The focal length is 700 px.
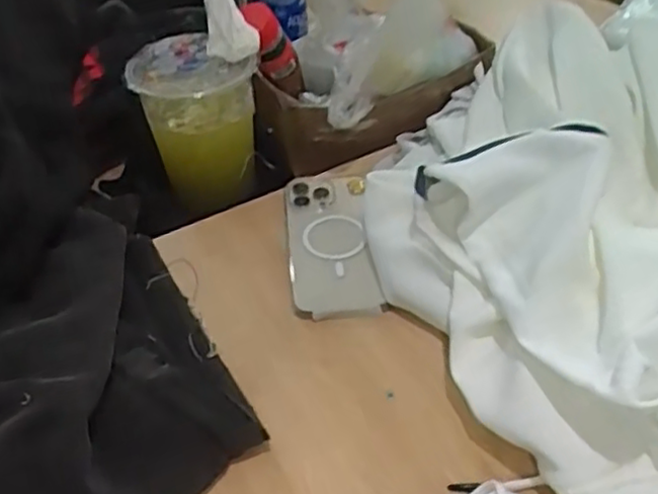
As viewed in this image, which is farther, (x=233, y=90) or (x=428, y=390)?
(x=233, y=90)

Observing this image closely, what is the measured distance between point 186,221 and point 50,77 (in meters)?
0.17

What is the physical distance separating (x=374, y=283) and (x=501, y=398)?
0.15 m

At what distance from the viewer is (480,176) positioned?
50.4 cm

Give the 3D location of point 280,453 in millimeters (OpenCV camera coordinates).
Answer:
(-31, 133, 451)

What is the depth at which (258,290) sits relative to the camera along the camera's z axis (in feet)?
1.78

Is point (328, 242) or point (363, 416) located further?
point (328, 242)

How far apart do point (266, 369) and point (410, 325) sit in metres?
0.11

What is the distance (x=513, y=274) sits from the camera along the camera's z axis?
1.493 feet

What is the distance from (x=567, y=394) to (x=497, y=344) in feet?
0.19

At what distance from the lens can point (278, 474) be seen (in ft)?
1.45

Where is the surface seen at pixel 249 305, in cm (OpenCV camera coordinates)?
(-6.1, 4.4, 53.5)

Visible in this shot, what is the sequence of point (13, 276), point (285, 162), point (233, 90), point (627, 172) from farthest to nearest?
point (285, 162)
point (233, 90)
point (627, 172)
point (13, 276)

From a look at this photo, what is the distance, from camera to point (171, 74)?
622 mm

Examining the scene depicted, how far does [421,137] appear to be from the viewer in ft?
2.23

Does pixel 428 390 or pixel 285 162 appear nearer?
pixel 428 390

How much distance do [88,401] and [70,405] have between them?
0.01 m

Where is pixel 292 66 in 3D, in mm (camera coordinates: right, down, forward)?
(-37, -180, 700)

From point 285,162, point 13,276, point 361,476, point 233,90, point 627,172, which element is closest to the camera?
point 361,476

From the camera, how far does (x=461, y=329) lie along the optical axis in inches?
18.62

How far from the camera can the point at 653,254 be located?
44.4cm

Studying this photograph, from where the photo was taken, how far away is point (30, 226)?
19.91 inches
